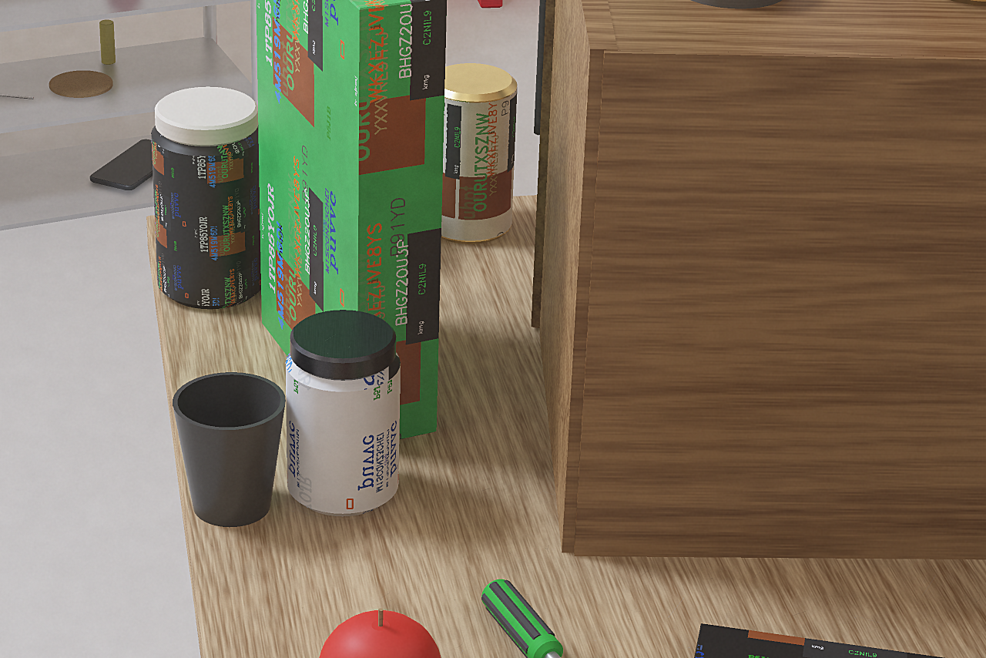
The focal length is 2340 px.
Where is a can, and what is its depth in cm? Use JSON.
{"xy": [477, 152], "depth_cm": 171.6}
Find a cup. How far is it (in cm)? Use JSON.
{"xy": [229, 444], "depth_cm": 137.9}
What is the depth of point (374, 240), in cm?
143.2
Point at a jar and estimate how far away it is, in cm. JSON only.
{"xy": [343, 412], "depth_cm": 138.9}
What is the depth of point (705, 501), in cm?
138.7
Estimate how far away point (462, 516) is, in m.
1.436
